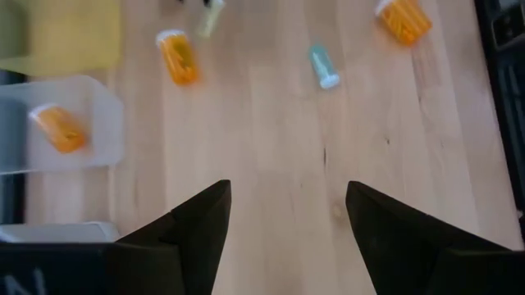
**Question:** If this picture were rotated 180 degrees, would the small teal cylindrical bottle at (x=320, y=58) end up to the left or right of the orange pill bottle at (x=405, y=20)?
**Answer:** Right

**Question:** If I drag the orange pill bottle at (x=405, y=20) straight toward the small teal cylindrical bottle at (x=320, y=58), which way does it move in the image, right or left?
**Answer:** Left

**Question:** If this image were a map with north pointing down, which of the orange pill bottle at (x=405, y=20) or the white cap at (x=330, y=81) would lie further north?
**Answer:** The white cap

